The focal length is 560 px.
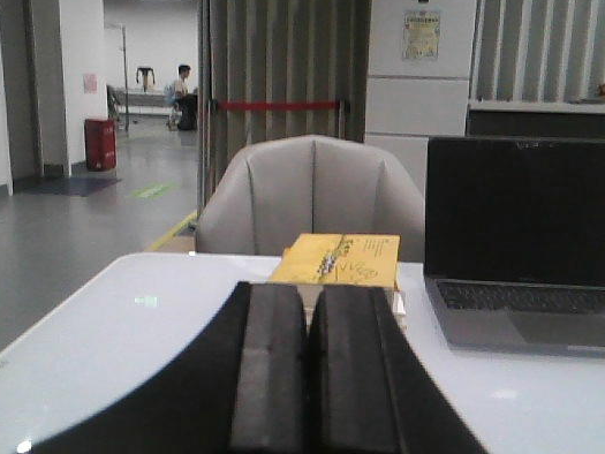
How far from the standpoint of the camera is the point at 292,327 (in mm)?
101

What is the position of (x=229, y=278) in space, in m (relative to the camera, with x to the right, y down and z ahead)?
(-0.106, 0.074, 0.830)

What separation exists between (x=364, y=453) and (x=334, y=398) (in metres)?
0.011

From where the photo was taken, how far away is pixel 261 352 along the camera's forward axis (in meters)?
0.093

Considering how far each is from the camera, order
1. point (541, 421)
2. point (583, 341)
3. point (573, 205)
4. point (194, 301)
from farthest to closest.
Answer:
point (573, 205) → point (194, 301) → point (583, 341) → point (541, 421)

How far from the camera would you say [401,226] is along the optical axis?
3.696 ft

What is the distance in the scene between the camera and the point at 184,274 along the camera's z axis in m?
0.842

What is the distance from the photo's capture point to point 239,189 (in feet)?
3.750

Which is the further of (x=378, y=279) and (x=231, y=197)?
(x=231, y=197)

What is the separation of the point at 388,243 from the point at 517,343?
21.6 cm

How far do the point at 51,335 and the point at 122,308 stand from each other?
0.310 ft

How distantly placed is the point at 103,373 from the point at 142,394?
0.527m

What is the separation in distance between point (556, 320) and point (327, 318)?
665mm

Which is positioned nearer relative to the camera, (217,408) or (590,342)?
(217,408)

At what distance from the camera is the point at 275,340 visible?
0.318ft

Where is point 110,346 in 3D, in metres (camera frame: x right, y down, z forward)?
(-0.206, 0.127, 0.620)

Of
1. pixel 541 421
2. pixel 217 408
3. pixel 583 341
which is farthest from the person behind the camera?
pixel 583 341

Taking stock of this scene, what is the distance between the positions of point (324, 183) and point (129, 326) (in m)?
0.623

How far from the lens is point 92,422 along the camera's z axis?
0.235ft

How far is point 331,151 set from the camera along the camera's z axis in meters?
1.213

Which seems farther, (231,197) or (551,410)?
(231,197)

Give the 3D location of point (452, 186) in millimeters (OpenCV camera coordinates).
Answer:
(217, -59, 813)

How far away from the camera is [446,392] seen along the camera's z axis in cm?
54.5
